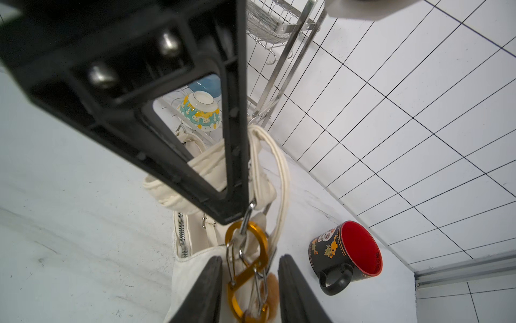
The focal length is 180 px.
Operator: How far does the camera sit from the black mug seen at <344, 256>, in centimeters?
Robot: 35.4
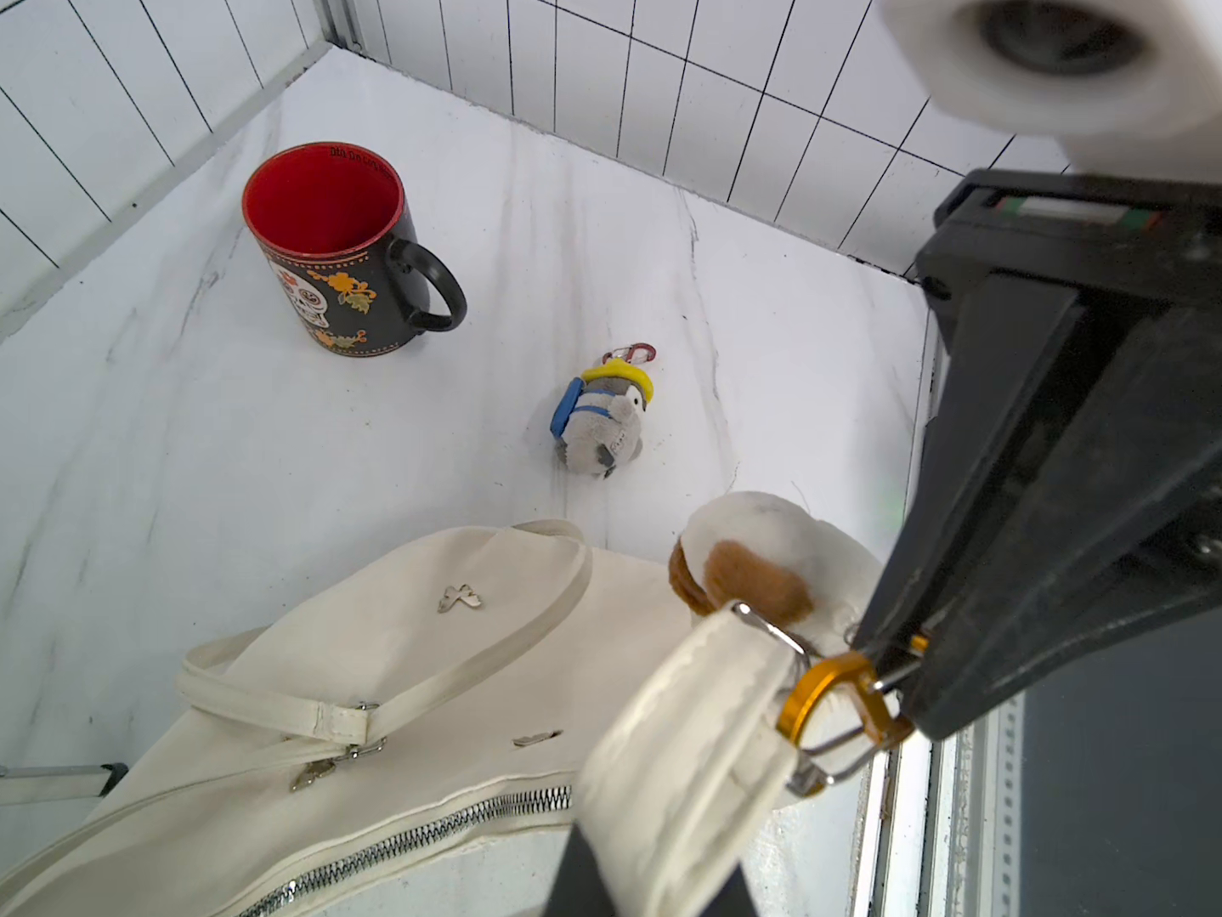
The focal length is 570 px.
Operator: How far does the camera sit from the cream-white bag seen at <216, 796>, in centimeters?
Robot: 23.3
